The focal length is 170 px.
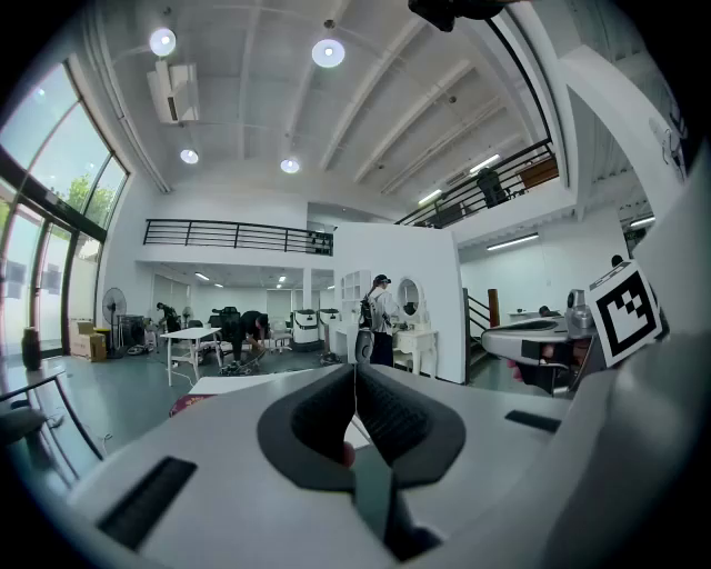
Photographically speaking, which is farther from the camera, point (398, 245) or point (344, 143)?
point (344, 143)

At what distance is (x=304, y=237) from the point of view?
5.327m

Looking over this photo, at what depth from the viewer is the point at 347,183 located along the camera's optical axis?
6.431 metres

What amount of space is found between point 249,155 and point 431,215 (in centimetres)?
627.2

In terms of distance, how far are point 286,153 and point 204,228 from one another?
3.507 m

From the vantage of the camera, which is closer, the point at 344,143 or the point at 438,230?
the point at 438,230

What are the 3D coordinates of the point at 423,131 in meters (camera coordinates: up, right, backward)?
(4.827, 2.336, -4.223)

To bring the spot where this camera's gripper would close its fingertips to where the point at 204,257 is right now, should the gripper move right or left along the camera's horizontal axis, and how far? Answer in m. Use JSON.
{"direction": "left", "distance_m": 3.977}

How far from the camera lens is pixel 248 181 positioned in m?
4.591

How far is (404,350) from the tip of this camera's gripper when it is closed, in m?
2.249

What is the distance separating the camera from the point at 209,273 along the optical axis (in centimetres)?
471.1

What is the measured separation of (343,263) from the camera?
476.1 centimetres

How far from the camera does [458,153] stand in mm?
4765

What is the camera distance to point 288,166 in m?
4.101

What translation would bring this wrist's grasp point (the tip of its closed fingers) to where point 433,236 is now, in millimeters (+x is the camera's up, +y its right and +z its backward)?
(672, 1170, -2155)

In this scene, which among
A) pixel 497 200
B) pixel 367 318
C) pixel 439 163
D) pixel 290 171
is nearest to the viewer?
pixel 367 318

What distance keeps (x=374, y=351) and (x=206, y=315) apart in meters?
7.898

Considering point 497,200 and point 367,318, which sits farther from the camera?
point 497,200

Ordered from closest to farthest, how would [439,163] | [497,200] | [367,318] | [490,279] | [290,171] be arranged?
[367,318]
[497,200]
[490,279]
[290,171]
[439,163]

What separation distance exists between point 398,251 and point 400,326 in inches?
50.51

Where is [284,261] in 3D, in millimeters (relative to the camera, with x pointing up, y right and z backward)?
(505, -1999, -4774)

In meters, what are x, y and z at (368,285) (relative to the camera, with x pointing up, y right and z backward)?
(-0.132, 0.331, -3.517)

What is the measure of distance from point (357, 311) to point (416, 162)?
231.55 inches

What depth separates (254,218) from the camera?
15.217 ft

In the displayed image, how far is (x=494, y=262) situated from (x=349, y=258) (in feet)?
12.524

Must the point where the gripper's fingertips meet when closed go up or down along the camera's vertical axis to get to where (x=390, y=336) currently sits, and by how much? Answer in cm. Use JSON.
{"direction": "down", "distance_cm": 71.9}

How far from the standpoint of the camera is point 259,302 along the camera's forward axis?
7.575 meters
